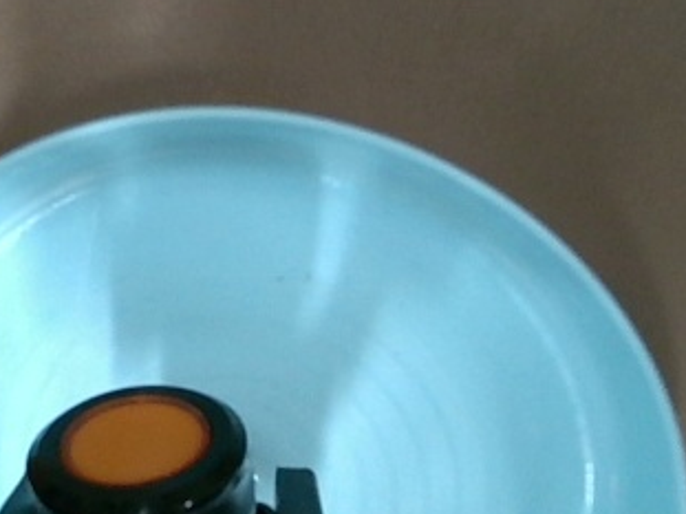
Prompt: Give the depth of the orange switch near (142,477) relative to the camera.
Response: 12.3 centimeters

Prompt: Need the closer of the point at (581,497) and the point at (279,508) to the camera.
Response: the point at (279,508)

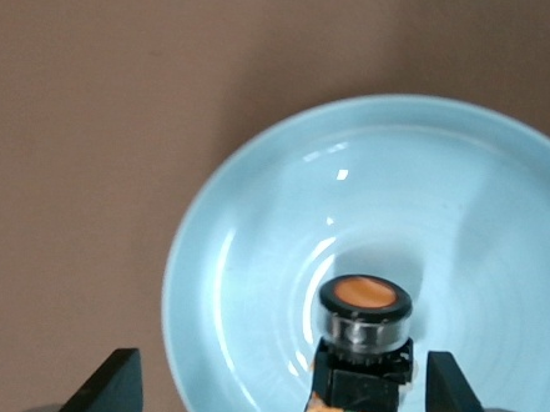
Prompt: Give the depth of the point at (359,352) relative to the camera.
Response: 17.3 centimeters

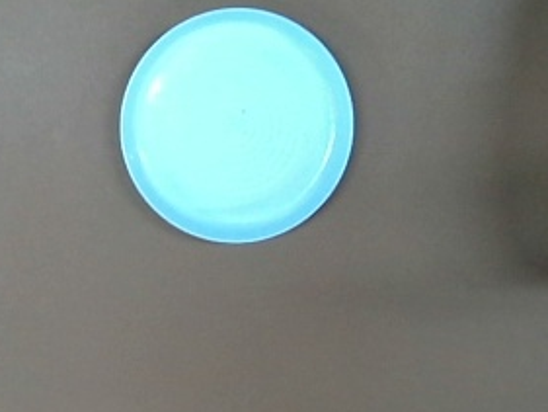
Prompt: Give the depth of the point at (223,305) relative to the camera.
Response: 64.5 centimeters

